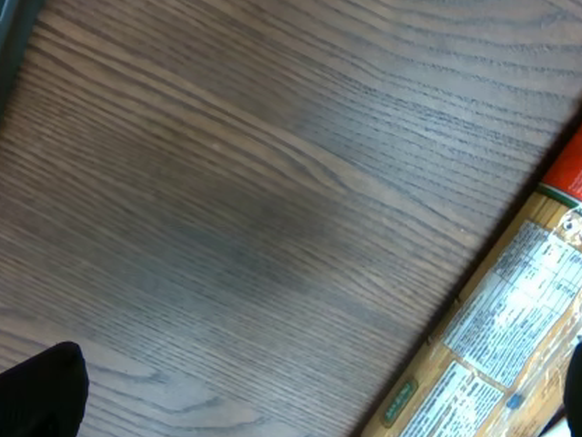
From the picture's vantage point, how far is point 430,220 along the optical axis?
0.831 feet

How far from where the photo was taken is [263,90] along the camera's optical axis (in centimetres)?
24.1

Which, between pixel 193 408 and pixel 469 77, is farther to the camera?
pixel 193 408

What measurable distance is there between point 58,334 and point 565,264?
0.936ft

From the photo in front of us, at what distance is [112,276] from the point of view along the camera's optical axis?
267 millimetres

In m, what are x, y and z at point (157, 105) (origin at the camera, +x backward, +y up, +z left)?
(-0.245, 0.060, 0.071)

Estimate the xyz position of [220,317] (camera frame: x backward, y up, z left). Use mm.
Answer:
(-270, -58, 41)

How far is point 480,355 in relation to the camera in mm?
236

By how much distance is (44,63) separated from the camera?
0.242 metres

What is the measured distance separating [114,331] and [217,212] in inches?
3.77

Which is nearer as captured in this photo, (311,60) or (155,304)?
(311,60)

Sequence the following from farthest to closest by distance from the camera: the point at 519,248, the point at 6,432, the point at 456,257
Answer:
the point at 456,257, the point at 519,248, the point at 6,432

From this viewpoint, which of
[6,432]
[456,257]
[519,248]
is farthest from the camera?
[456,257]

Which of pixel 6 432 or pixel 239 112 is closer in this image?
pixel 6 432

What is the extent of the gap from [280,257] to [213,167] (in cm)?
6.2

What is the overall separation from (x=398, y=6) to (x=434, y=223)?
11.8cm

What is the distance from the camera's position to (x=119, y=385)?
283 millimetres

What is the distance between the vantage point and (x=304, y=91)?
24.0cm

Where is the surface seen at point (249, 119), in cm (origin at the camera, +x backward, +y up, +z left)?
(-24.5, 5.3, 2.2)

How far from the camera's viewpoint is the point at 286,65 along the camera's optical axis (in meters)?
0.238

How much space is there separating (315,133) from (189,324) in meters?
0.133

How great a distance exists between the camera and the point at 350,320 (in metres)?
0.268

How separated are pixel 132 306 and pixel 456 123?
0.211m
